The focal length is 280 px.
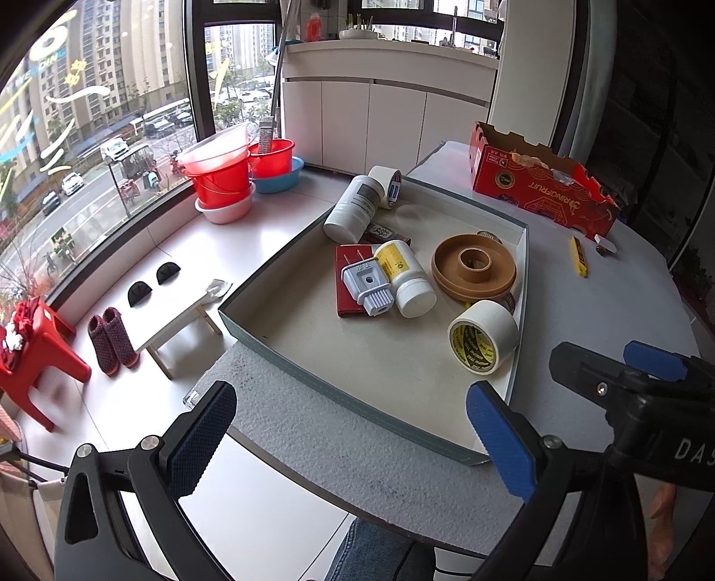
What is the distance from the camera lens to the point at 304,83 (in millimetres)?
1127

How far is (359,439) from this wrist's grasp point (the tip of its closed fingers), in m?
0.061

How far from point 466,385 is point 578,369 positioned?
0.113m

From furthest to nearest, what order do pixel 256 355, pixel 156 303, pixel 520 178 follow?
1. pixel 156 303
2. pixel 520 178
3. pixel 256 355

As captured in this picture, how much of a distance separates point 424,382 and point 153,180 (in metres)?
1.520

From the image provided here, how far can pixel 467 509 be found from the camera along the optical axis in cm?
13.0

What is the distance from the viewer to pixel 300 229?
1.195m

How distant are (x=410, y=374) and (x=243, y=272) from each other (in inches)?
37.84

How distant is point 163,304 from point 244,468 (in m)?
0.508

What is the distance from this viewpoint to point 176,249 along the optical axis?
1109 mm

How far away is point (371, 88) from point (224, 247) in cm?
102.9

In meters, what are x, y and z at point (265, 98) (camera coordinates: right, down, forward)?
(-0.522, -1.262, 1.268)

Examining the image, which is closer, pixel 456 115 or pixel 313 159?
pixel 456 115

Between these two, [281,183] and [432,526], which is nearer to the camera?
[432,526]

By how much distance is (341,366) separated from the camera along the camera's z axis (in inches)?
7.67

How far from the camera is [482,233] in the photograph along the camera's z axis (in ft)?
0.945

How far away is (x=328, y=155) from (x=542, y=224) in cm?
138.0

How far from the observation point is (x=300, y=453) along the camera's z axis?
0.154 m

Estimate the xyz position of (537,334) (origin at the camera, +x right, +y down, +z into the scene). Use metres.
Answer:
(0.182, 0.028, 0.222)

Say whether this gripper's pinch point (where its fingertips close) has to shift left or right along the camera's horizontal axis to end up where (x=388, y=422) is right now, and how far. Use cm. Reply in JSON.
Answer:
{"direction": "right", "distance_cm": 2.2}

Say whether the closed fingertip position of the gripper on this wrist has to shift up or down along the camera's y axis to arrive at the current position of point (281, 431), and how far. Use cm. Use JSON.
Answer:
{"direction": "down", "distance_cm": 4.8}

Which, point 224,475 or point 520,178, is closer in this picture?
point 520,178

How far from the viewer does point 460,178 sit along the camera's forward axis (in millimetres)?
431

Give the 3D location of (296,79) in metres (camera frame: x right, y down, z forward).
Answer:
(-0.306, -1.262, 1.131)

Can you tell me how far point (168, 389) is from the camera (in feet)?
2.267

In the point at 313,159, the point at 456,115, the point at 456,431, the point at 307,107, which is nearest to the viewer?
the point at 456,431

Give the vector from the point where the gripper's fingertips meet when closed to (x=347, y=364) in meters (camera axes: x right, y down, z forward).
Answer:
(-0.002, 0.009, 0.065)
